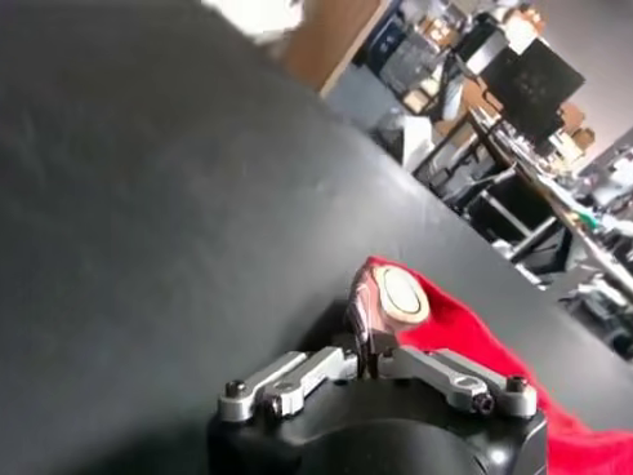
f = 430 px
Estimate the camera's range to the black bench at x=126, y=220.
8.3 inches
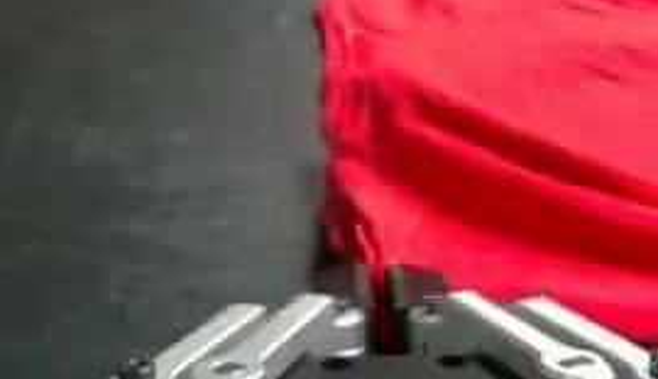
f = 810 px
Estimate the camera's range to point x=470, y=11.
15.9 inches
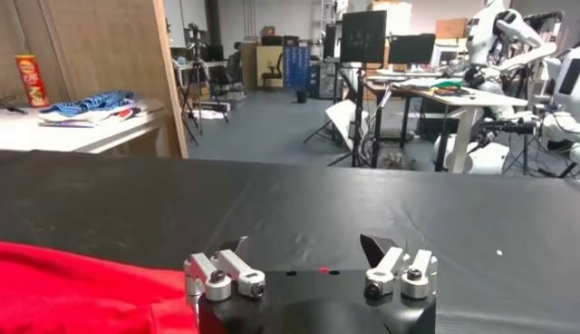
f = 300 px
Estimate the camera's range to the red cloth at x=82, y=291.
10.9 inches
